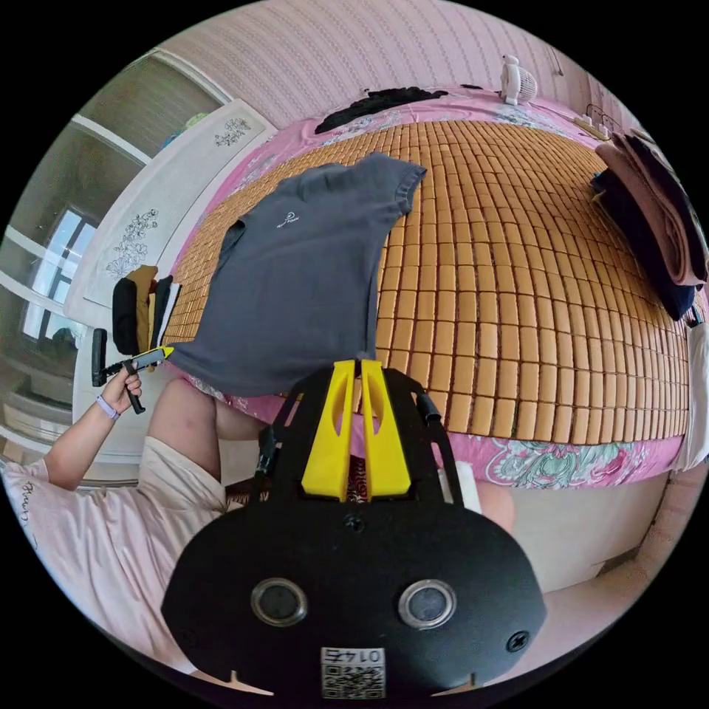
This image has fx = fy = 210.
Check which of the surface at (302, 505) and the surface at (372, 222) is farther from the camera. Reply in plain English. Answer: That's the surface at (372, 222).
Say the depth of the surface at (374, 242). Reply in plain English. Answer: It's about 29.3 centimetres away.
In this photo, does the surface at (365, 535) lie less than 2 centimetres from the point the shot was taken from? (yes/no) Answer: No.
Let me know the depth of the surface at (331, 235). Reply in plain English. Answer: Somewhere near 33.5 centimetres.
